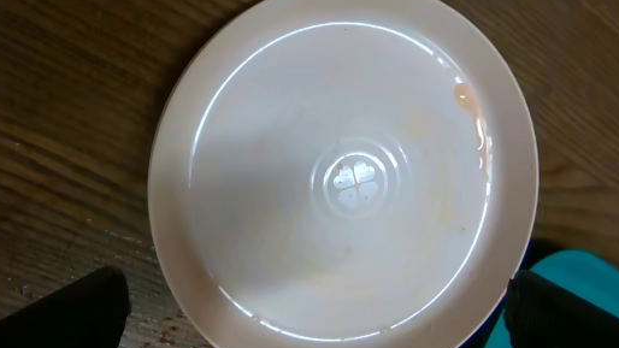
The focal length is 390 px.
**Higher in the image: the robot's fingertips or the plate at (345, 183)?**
In the image, the plate at (345, 183) appears higher than the robot's fingertips.

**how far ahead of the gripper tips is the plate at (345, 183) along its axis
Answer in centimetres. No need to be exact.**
Close to 10 centimetres.

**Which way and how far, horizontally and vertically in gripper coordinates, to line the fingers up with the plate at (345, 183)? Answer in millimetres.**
The in-plane displacement from the gripper axis to the plate at (345, 183) amounts to 14 millimetres to the right and 30 millimetres down.

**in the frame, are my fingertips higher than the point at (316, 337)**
Yes.

